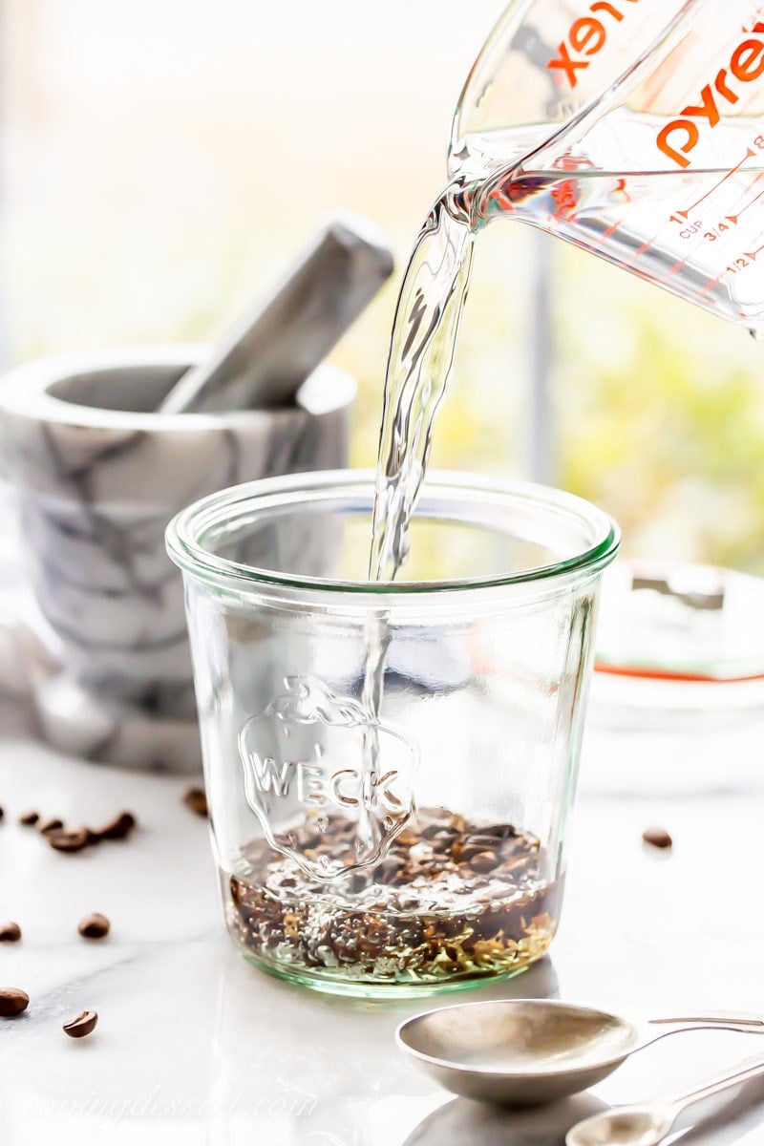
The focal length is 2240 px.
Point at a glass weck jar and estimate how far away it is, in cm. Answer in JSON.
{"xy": [392, 723], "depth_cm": 52.4}
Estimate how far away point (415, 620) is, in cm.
50.4
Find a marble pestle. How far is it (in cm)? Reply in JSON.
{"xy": [290, 325], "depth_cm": 64.5}
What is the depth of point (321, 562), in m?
0.597
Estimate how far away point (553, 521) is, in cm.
56.3
